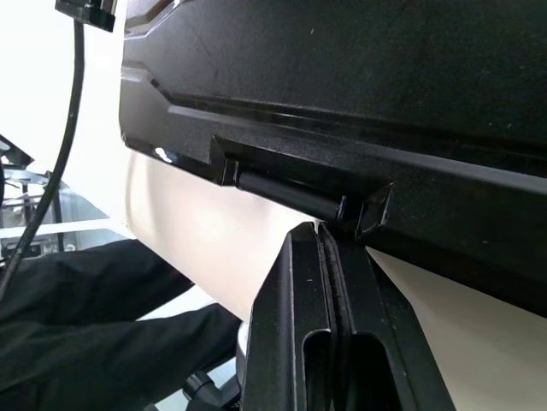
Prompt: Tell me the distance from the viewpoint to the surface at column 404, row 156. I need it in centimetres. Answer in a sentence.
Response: Seen from the camera, the surface at column 404, row 156 lies at a depth of 6.4 cm.

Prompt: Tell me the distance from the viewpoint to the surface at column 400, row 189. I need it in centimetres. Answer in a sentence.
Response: Seen from the camera, the surface at column 400, row 189 lies at a depth of 6.4 cm.

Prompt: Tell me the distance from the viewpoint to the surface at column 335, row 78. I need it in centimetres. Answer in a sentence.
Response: Seen from the camera, the surface at column 335, row 78 lies at a depth of 7.3 cm.

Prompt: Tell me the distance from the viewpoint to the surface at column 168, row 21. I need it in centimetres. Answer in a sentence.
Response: Seen from the camera, the surface at column 168, row 21 lies at a depth of 11.2 cm.

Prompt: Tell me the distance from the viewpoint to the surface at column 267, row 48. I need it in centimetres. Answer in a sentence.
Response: Seen from the camera, the surface at column 267, row 48 lies at a depth of 8.3 cm.

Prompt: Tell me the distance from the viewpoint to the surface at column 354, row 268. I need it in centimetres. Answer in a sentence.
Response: Seen from the camera, the surface at column 354, row 268 lies at a depth of 7.0 cm.

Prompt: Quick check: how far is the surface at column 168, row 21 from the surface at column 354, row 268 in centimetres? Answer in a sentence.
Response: The segment joining the surface at column 168, row 21 and the surface at column 354, row 268 has a length of 9.9 cm.

